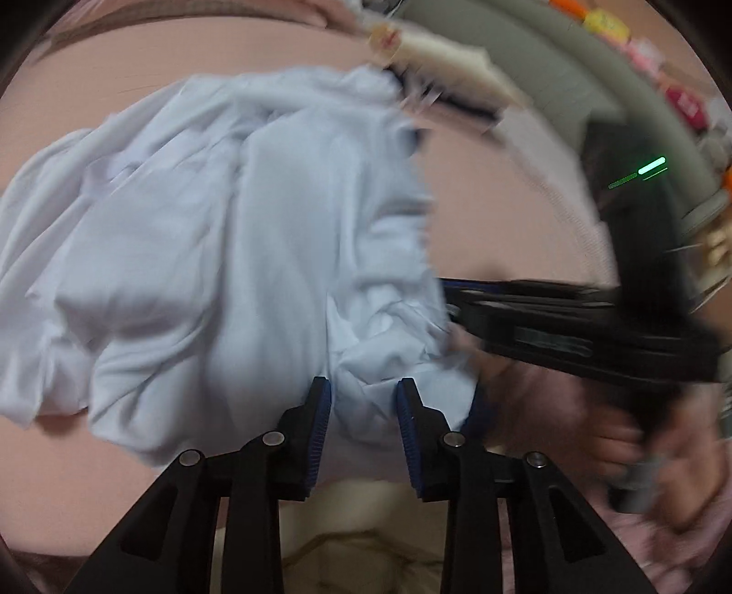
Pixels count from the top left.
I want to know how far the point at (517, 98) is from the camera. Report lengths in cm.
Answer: Roughly 31.8 centimetres.
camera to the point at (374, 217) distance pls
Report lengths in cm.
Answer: Somewhere near 16.7 centimetres.
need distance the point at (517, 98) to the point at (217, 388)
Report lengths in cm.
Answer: Looks like 54.5 centimetres.
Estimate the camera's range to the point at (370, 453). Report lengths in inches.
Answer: Estimated at 5.3 inches.
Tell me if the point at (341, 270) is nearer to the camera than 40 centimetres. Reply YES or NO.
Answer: YES.
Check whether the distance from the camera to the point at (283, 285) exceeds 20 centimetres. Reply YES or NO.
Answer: NO.
